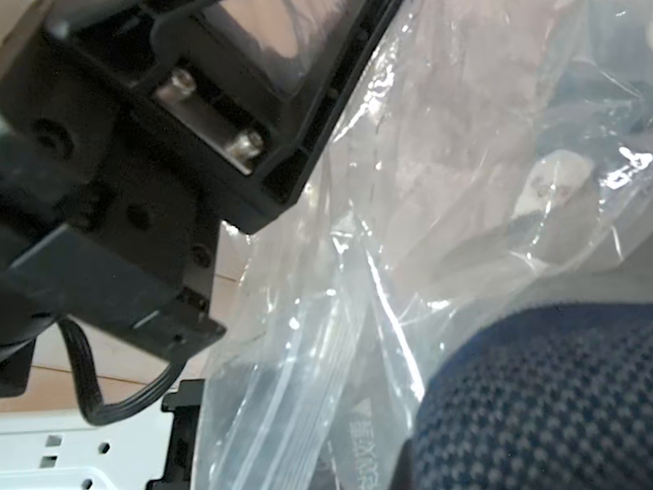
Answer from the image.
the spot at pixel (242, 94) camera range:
14 cm.
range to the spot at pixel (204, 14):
13 cm.
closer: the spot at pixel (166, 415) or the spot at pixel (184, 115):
The spot at pixel (184, 115).
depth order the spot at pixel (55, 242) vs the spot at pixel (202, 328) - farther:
The spot at pixel (202, 328).
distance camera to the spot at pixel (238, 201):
15 cm.
